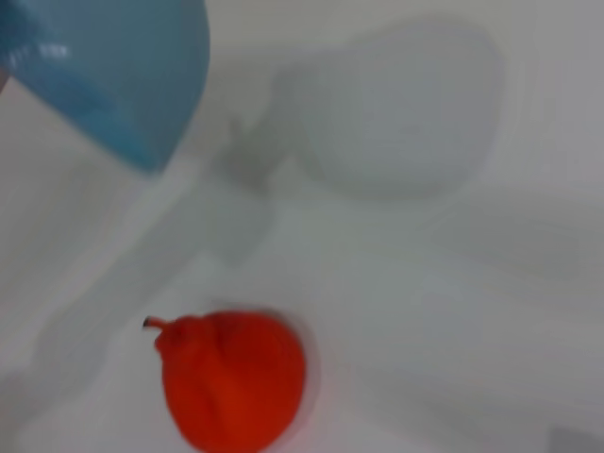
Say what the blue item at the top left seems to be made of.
It seems to be made of smooth, slightly shiny plastic, though the blur makes it hard to be sure.
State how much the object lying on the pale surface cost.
I can't tell its cost from the photo.
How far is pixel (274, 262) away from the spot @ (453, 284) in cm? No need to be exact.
around 12 cm
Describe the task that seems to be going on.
The gripper seems to be positioned over a pale surface near an object lying on it, perhaps to pick it up, though the photo doesn't make the task certain.
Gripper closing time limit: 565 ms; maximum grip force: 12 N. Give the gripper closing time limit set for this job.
The gripper closing time limit is 565 ms.
